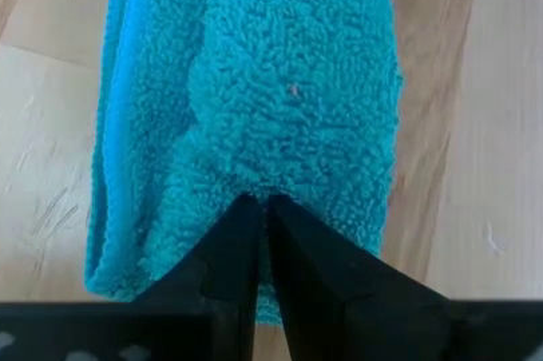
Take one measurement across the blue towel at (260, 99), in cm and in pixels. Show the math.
Physical size ~ 7.7 cm
Endpoints: (100, 88), (396, 110)
Size in pixels = sqrt((396 - 100)**2 + (110 - 88)**2) = 297 px
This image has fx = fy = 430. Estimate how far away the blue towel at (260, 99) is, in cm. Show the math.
Depth = focal length * physical size / size in pixels = 430 * 7.7 / 297 = 11.1 cm
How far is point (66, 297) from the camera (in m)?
0.108
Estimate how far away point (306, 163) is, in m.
0.107
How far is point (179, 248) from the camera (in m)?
0.104
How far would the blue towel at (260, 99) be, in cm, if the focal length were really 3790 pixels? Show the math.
Depth = focal length * physical size / size in pixels = 3790 * 7.7 / 297 = 98.3 cm
